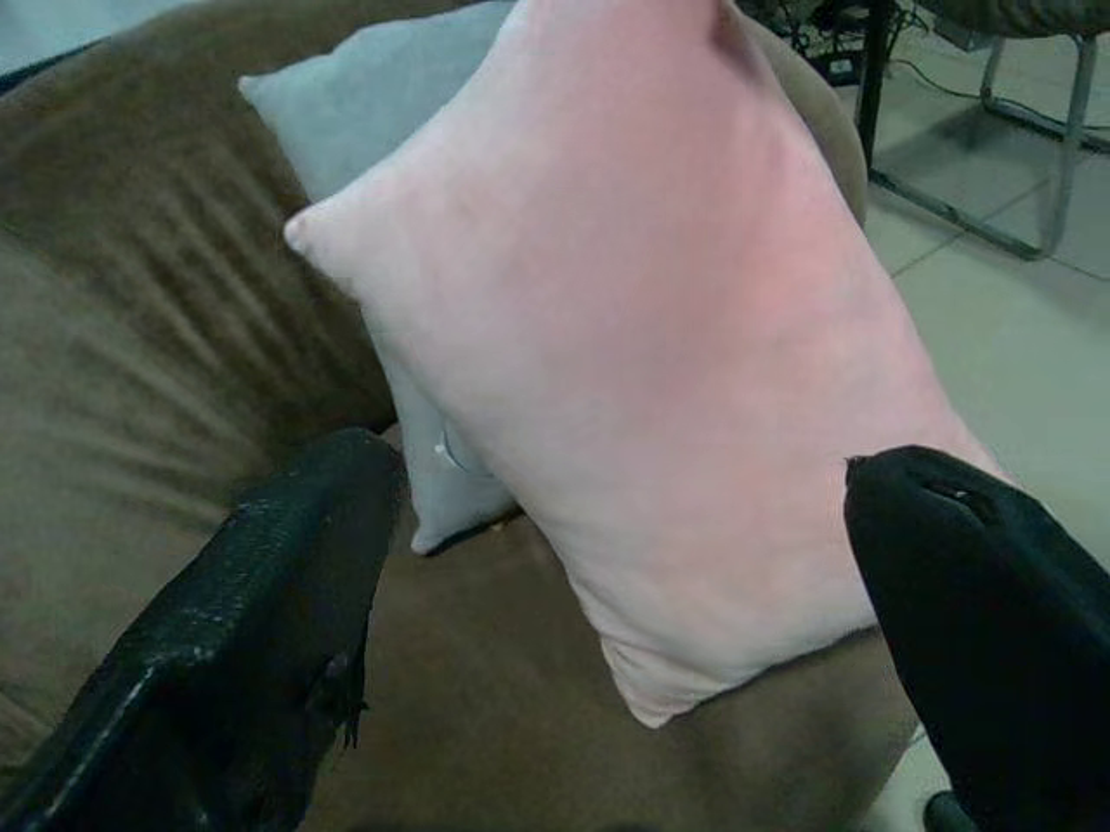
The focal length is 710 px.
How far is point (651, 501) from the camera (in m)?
0.394
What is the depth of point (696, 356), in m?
0.366
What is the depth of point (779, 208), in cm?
34.4
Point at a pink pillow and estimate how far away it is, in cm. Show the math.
Position in the image: (614, 260)
Edge pixels: (490, 463), (844, 204)
Span in pixels = √((844 − 490)² + (463 − 204)²) = 439 px
Physical span ≈ 23.8 cm
Depth = focal length × physical span / span in pixels = 710 × 23.8 / 439 = 38.5 cm
